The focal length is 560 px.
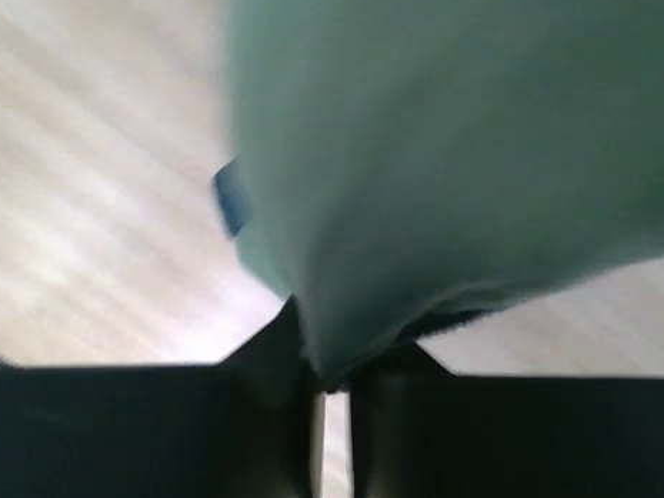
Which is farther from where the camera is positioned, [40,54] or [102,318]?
[102,318]

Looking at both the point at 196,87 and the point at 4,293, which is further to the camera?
the point at 4,293

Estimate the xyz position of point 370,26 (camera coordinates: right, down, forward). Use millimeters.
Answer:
(9, -52, 128)

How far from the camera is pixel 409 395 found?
42 millimetres

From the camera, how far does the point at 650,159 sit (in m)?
0.128

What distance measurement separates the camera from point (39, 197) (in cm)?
18.0

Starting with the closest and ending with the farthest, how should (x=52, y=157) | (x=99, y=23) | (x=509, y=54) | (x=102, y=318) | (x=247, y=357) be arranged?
1. (x=247, y=357)
2. (x=509, y=54)
3. (x=99, y=23)
4. (x=52, y=157)
5. (x=102, y=318)

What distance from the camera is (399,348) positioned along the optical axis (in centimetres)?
9.5

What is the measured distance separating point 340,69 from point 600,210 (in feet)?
0.239

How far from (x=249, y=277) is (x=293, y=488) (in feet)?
0.345

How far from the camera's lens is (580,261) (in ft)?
0.469

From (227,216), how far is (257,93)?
0.127 feet

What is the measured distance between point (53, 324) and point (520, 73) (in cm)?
18.1

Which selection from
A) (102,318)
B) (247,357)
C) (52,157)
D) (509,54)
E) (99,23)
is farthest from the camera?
(102,318)

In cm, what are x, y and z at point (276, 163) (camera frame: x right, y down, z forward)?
(-1.5, -2.3, 15.1)

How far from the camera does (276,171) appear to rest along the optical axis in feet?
0.500

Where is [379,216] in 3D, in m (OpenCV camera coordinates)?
(0.012, -0.009, 0.144)

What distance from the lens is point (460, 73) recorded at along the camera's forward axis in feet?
0.420

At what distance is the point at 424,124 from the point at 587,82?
38 mm

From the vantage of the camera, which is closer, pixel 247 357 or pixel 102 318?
pixel 247 357

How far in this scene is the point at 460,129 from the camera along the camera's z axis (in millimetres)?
134

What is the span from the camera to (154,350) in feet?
0.661

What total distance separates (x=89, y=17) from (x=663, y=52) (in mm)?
140
